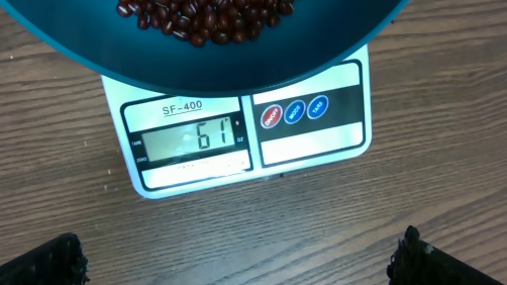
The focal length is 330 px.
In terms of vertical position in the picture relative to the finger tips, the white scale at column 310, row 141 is further up.
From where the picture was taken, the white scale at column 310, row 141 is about 20.5 centimetres away.
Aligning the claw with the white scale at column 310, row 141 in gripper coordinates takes 4.1 centimetres to the right and 2.0 centimetres down.
